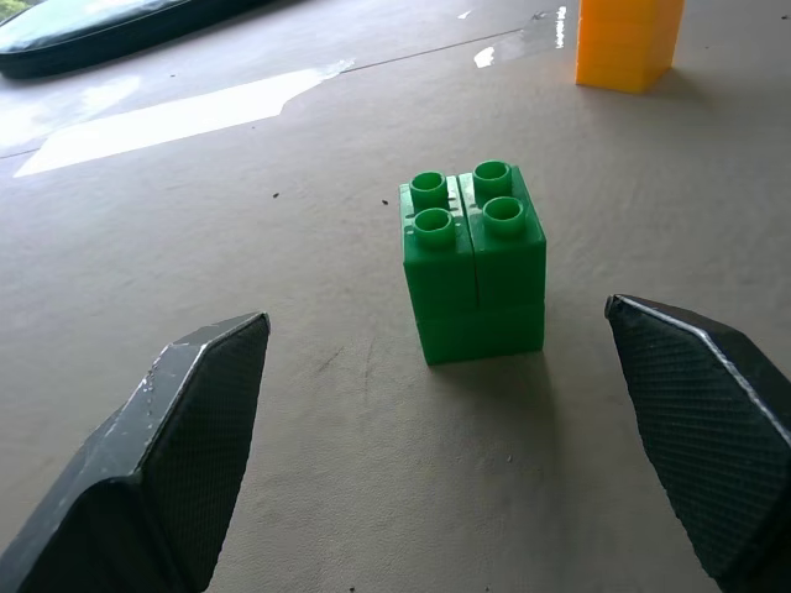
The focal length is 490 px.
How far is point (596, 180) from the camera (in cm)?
17.7
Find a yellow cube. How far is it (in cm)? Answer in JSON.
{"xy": [627, 42], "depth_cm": 20.7}
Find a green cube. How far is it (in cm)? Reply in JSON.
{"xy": [473, 262], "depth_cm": 11.3}
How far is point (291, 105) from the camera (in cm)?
29.5
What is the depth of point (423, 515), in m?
0.109
